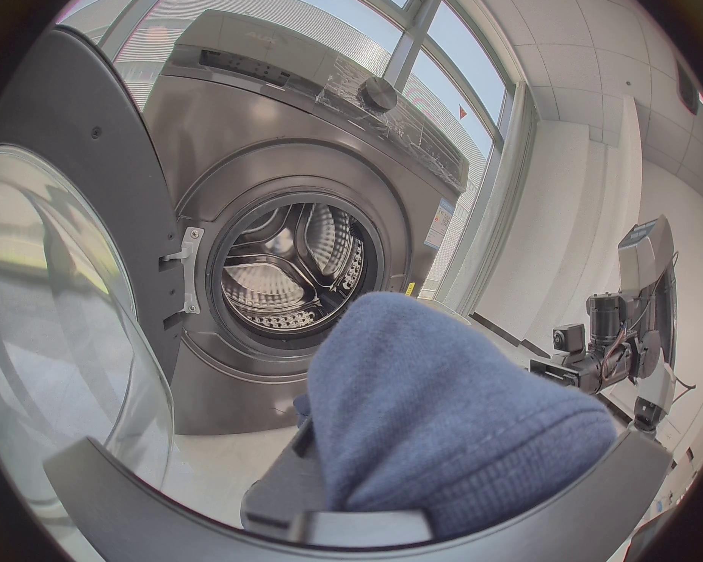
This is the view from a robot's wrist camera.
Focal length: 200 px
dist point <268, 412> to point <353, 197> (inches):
20.4
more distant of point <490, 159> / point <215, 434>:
point <490, 159>
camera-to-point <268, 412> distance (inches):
16.2
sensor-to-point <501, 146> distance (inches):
58.1
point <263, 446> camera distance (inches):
15.9
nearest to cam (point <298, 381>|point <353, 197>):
point <353, 197>
